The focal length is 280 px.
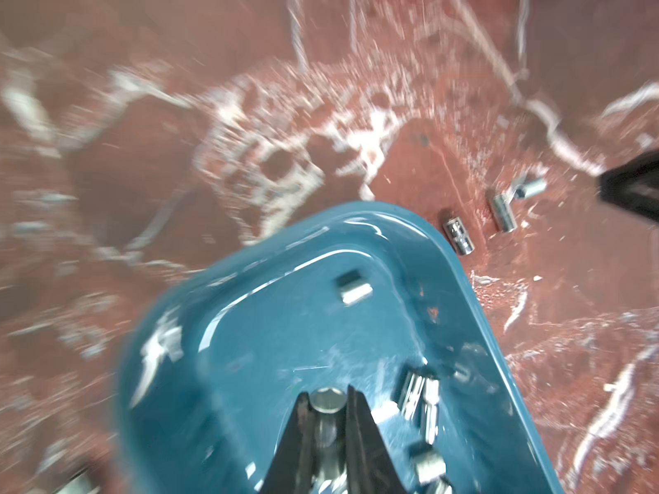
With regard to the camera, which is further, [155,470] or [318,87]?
[318,87]

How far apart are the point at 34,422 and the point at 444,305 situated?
0.249 metres

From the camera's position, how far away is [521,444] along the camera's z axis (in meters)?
0.142

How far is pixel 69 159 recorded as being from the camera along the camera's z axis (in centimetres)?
17.4

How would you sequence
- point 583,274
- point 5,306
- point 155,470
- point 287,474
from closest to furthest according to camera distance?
1. point 287,474
2. point 155,470
3. point 5,306
4. point 583,274

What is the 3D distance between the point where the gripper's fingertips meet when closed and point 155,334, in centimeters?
8.0

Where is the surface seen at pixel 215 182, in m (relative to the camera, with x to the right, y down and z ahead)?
(-0.077, -0.041, 0.186)

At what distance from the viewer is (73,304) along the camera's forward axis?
0.171 meters

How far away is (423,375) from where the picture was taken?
7.52 inches

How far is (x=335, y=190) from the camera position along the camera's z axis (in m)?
0.198

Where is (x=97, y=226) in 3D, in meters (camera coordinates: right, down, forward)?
(-0.146, -0.012, 0.175)

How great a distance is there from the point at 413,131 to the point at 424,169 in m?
0.028

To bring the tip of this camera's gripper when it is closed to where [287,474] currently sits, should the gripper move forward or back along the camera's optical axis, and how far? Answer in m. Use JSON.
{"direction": "back", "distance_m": 0.034}

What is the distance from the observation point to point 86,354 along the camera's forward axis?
0.170m

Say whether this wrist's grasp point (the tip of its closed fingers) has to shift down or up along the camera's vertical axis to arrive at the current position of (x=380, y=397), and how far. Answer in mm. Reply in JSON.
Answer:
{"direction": "down", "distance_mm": 47}

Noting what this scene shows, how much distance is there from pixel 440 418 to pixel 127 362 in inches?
7.47

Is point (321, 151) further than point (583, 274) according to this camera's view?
No

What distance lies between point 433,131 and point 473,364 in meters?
0.154

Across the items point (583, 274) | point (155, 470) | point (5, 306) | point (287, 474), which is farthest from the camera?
point (583, 274)

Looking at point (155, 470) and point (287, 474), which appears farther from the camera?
point (155, 470)

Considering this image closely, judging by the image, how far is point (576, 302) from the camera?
0.221 meters

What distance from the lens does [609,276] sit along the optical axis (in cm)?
22.7

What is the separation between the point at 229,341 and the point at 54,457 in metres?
0.117

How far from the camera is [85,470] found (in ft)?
0.546

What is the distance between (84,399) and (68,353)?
28 mm

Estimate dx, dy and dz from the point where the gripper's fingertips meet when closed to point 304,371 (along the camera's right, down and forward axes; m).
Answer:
(-0.017, 0.027, 0.090)

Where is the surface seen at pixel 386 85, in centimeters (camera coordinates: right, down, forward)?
(4.2, -11.3, 20.7)
